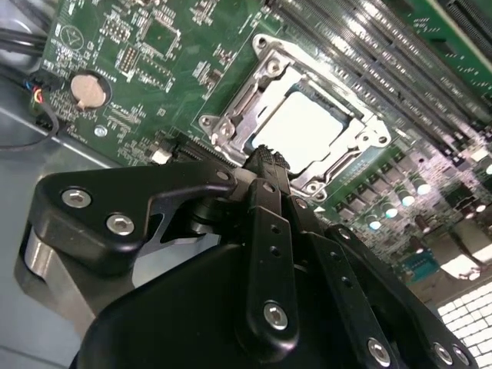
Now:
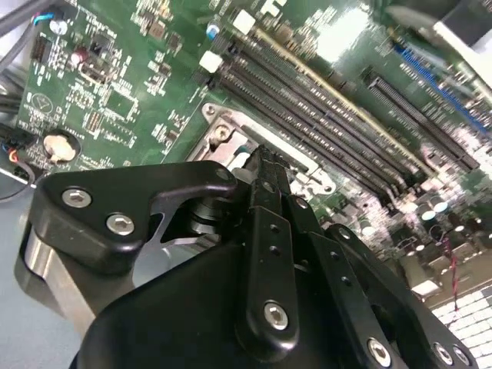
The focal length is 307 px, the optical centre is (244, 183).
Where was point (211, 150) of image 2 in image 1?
[260, 90]
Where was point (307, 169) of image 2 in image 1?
[362, 115]
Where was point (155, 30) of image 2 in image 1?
out of view
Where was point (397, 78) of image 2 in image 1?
out of view
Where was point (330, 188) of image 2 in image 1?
[385, 139]
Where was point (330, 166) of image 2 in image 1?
[389, 111]
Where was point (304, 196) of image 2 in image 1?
[356, 148]
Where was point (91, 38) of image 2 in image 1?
out of view
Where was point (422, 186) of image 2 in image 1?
out of view
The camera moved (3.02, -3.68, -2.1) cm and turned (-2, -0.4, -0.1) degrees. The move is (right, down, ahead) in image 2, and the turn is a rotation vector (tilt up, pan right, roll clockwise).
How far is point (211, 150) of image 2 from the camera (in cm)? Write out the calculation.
Same point in image 1: (260, 90)
Lens distortion: small
Corrected for the turn = (260, 90) rotated by (2, 0.4, 0.1) degrees = (263, 78)
Shift in y = 78 - 150 = -72 px
Pixels from centre = 78 - 183 = -105 px
Depth = (focal length · move down - pixels from centre · move ahead) / shift = (307 · (-3.68) - (-105) · (-2.1)) / (-72) = (-1129.76 - 220.5) / (-72) = -1350.26 / (-72) = 18.8 cm
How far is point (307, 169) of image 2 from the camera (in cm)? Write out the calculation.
Same point in image 1: (362, 115)
Lens distortion: small
Corrected for the turn = (362, 115) rotated by (2, 0.4, 0.1) degrees = (366, 104)
Shift in y = 104 - 169 = -65 px
Pixels from centre = 104 - 183 = -79 px
Depth = (focal length · move down - pixels from centre · move ahead) / shift = (307 · (-3.68) - (-79) · (-2.1)) / (-65) = (-1129.76 - 165.9) / (-65) = -1295.66 / (-65) = 19.9 cm
